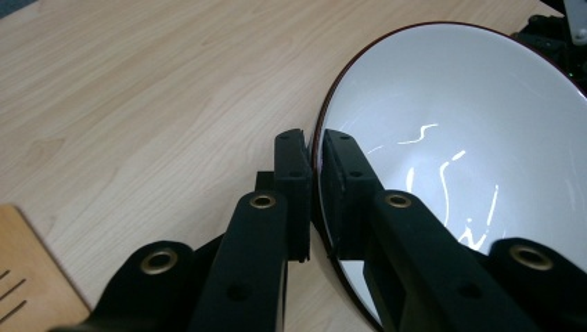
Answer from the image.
The 3D distance between the spot at (411,245) and the spot at (53,166) comes to thirty-three centimetres.
From the viewpoint of this photo, the spot at (132,42) is thirty-four centimetres away.
The depth at the spot at (368,223) is eight centimetres.
The range offset of the spot at (265,38) beyond the spot at (411,245) is twenty-nine centimetres.
The camera sees the spot at (64,141) at a depth of twenty-nine centimetres.
